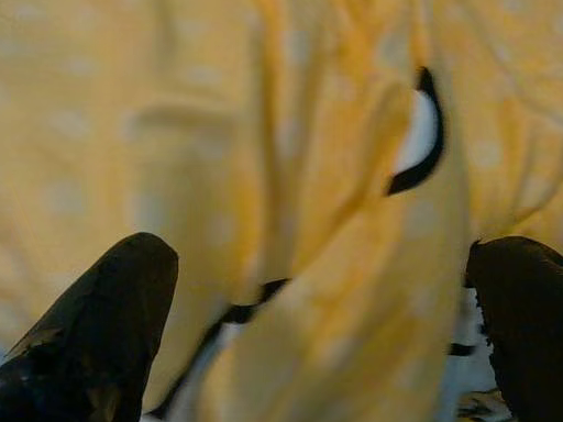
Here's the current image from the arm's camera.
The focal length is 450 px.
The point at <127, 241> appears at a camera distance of 9.8 centimetres.
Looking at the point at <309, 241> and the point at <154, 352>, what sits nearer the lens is the point at <154, 352>.
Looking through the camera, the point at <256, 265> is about 15.2 centimetres away.
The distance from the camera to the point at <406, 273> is 14.9 centimetres.
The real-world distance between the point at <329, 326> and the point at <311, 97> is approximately 8.0 centimetres.
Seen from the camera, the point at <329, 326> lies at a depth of 14.5 centimetres.
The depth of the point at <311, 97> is 16.1 centimetres.
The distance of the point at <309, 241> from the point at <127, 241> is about 7.0 centimetres.
